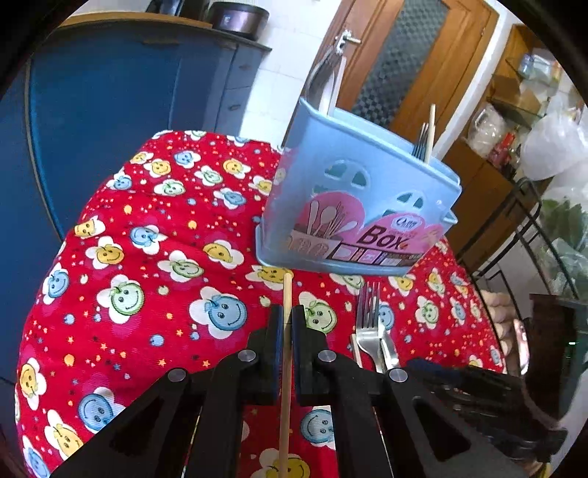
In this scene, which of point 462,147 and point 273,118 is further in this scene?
point 273,118

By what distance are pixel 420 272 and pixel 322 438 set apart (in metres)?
0.26

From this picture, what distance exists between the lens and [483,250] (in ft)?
2.07

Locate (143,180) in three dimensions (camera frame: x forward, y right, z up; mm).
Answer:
(229, -180, 88)

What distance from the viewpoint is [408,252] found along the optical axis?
0.21 metres

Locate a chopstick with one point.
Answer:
(286, 368)

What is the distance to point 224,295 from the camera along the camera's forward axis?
0.513ft

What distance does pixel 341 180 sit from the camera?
0.14 meters

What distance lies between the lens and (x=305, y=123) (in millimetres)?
125

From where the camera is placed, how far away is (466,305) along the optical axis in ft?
0.85

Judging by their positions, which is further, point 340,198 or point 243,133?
point 243,133

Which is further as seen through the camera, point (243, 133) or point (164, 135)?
point (243, 133)

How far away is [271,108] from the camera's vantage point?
3.862 ft

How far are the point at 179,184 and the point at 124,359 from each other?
0.667ft

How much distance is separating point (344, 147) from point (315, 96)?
51 mm

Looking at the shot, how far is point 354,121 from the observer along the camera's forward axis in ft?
0.54

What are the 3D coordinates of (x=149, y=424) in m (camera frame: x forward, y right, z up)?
(0.045, -0.044, -0.054)

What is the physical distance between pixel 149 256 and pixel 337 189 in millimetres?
160
